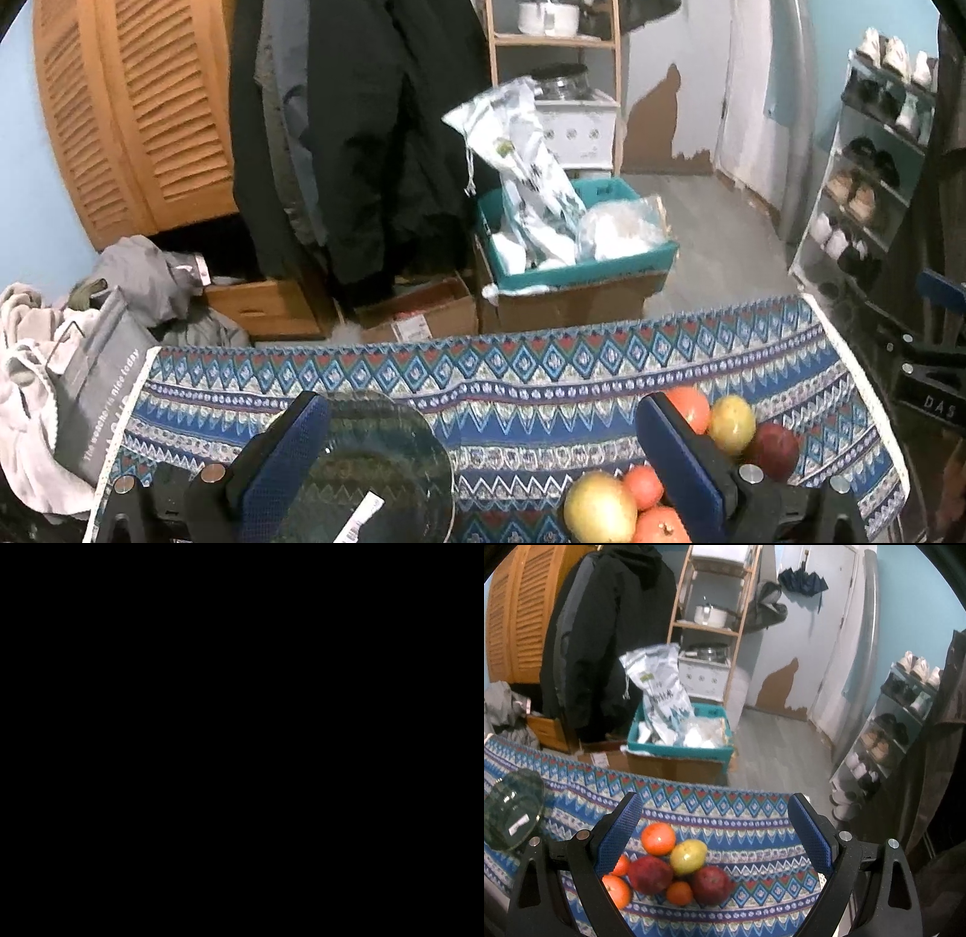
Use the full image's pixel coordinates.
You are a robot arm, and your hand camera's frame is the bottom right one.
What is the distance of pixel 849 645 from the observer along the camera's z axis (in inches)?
50.51

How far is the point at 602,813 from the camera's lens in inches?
12.97

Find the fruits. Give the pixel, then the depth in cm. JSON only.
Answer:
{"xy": [666, 869], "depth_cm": 24.8}

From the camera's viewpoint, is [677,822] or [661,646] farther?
[661,646]

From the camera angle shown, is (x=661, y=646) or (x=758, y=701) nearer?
(x=661, y=646)

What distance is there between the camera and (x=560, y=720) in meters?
0.695

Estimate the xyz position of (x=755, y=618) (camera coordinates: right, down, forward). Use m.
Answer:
(0.141, -0.542, 0.728)

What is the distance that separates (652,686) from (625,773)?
297 millimetres

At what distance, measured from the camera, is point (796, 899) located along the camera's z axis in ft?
0.866

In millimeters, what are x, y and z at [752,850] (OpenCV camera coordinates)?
(60, 229, 360)

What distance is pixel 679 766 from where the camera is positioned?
633 millimetres

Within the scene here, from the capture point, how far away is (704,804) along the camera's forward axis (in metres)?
0.416

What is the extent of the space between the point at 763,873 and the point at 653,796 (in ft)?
0.955

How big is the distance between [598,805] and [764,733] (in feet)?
4.377

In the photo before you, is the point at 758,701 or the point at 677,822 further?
the point at 758,701

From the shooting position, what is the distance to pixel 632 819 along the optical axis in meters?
0.093

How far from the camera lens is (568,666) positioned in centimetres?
45.7

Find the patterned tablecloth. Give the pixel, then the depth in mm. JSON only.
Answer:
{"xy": [743, 826], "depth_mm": 402}

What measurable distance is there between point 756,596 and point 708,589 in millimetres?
316
